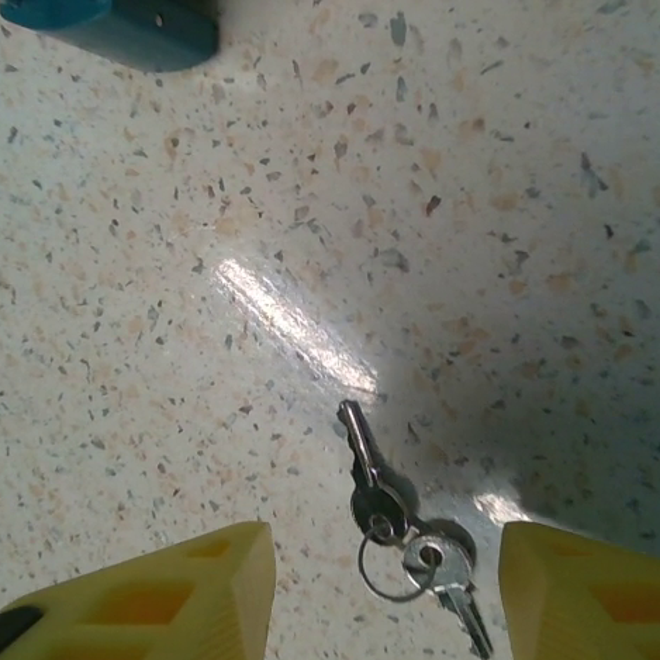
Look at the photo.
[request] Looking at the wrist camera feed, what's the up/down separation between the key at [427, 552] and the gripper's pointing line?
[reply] Down 0.6in
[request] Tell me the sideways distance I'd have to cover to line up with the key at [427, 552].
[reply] Right 0.3in
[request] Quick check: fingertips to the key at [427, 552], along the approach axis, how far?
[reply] Around 0.5in
